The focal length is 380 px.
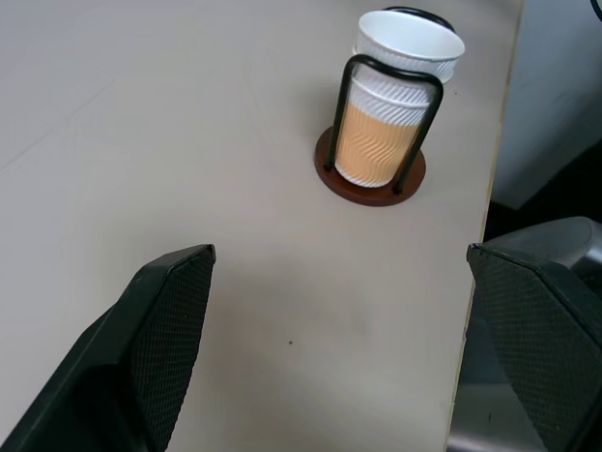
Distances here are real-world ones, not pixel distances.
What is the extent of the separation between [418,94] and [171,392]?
0.777 feet

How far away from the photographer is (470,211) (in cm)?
33.9

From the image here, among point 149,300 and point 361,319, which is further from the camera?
point 361,319

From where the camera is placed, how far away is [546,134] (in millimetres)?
923

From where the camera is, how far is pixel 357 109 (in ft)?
0.90

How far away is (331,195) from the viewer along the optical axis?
0.34 meters

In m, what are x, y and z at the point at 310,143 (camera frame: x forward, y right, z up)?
(0.364, 0.009, 0.078)

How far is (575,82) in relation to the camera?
861mm

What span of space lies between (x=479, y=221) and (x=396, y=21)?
180 mm

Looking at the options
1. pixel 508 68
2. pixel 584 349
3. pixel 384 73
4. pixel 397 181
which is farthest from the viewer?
pixel 508 68

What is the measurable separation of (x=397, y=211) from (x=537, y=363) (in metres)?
0.26

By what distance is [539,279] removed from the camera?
7.4 cm

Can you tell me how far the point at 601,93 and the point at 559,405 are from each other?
1.07m

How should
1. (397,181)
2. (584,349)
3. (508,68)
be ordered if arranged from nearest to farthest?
(584,349), (397,181), (508,68)

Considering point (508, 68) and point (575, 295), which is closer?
point (575, 295)

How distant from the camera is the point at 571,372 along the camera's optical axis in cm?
6.5

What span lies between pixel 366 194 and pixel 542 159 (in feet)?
2.77

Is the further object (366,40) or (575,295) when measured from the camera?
(366,40)

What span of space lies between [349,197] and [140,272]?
0.27m

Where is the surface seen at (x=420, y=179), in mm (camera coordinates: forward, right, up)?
(346, 109, 42)

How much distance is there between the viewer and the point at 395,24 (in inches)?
10.22

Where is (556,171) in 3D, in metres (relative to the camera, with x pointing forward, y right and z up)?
(0.956, 0.647, 0.138)

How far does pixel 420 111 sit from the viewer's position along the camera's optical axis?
10.32 inches
